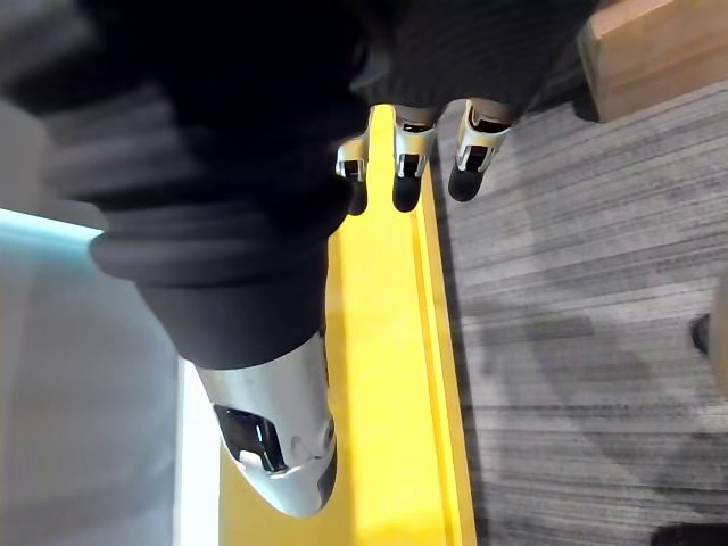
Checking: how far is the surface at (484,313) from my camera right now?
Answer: That's 61.3 centimetres.
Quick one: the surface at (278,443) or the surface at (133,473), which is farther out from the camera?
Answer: The surface at (133,473) is the farther one.
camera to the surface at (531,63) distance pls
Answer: Around 6.4 centimetres.
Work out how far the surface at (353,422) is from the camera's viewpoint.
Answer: It's roughly 48.5 centimetres from the lens.
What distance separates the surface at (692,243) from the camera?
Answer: Depth: 46.2 centimetres.
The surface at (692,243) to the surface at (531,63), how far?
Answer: I get 58.1 centimetres.
